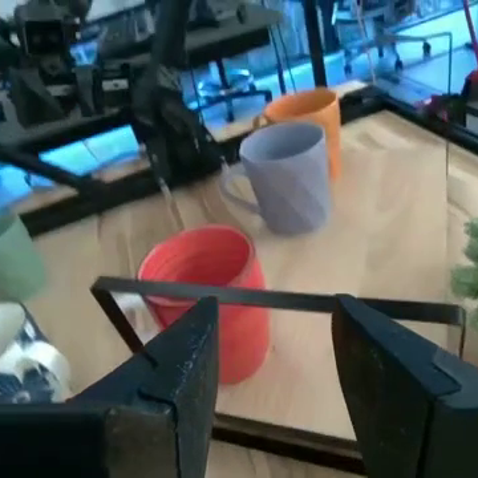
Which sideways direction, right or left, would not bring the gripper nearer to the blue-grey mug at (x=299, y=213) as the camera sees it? left
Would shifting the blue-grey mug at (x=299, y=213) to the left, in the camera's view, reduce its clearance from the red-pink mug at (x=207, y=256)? yes
